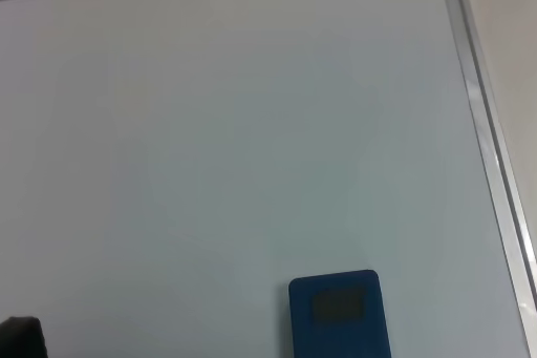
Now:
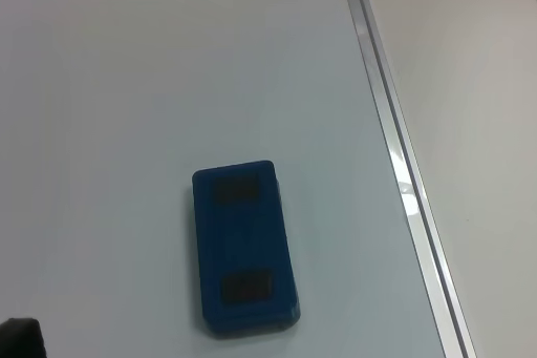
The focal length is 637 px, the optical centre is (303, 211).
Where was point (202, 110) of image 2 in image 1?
[296, 188]
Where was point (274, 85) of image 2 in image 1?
[374, 159]
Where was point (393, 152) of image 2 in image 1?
[510, 251]
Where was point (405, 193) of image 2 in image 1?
[525, 310]
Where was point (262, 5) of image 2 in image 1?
[362, 58]
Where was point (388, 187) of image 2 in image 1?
[504, 296]
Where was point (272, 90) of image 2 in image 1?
[372, 166]
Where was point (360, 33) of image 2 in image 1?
[472, 95]
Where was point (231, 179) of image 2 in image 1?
[332, 292]
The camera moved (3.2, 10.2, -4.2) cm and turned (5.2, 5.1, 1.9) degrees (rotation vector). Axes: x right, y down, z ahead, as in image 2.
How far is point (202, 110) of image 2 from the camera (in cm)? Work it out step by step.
Match in image 1: (296, 188)
Lens distortion: small
Corrected for the turn = (296, 188) rotated by (-5.2, -5.1, -1.9) degrees = (239, 247)
Disparity in y = 247 - 110 = 137 px
Pixels from centre = 247 - 211 = 36 px
Depth = (focal length * move down - pixels from centre * move ahead) / disparity = (637 * 10.2 - 36 * (-4.2)) / 137 = (6497.4 - (-151.2)) / 137 = 6648.6 / 137 = 48.5 cm
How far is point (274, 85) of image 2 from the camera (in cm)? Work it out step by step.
Match in image 1: (374, 159)
Lens distortion: small
Corrected for the turn = (374, 159) rotated by (-5.2, -5.1, -1.9) degrees = (316, 216)
Disparity in y = 216 - 85 = 131 px
Pixels from centre = 216 - 211 = 5 px
Depth = (focal length * move down - pixels from centre * move ahead) / disparity = (637 * 10.2 - 5 * (-4.2)) / 131 = (6497.4 - (-21)) / 131 = 6518.4 / 131 = 49.8 cm
